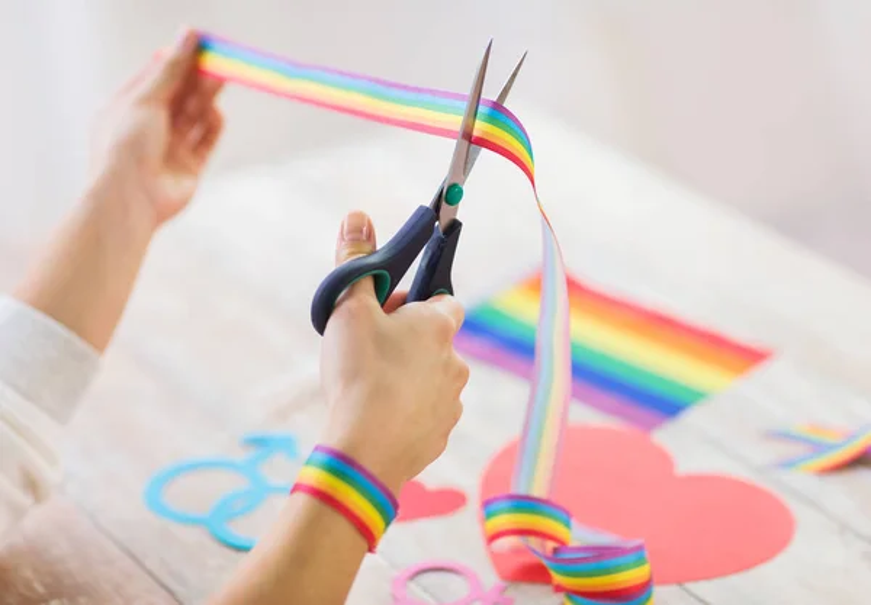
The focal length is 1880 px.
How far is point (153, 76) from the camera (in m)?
1.450
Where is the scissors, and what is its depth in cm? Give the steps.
Pixel: (420, 227)
Edges: (321, 331), (524, 52)
Size in the image = sqrt((524 - 321)**2 + (331 - 52)**2) = 345 px
Physical size ~ 20.7 cm
Depth = focal length * physical size / size in the image = 1880 * 20.7 / 345 = 112.8 cm
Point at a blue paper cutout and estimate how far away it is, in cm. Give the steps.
Pixel: (228, 499)
Edges: (163, 517), (296, 454)
Size in the image = sqrt((296 - 163)**2 + (517 - 454)**2) = 147 px
Physical size ~ 10.2 cm
Depth = focal length * physical size / size in the image = 1880 * 10.2 / 147 = 130.4 cm
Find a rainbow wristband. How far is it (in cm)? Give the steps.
Pixel: (349, 492)
Edges: (308, 459), (389, 524)
Size in the image = sqrt((389 - 308)**2 + (524 - 459)**2) = 104 px
Physical size ~ 5.9 cm
Depth = focal length * physical size / size in the image = 1880 * 5.9 / 104 = 106.7 cm
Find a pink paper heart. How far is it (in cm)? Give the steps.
Pixel: (649, 508)
Edges: (484, 476), (791, 534)
Size in the image = sqrt((791 - 484)**2 + (534 - 476)**2) = 312 px
Physical size ~ 21.4 cm
Depth = focal length * physical size / size in the image = 1880 * 21.4 / 312 = 128.9 cm
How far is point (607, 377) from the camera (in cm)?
143.6
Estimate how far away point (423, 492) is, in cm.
130.8
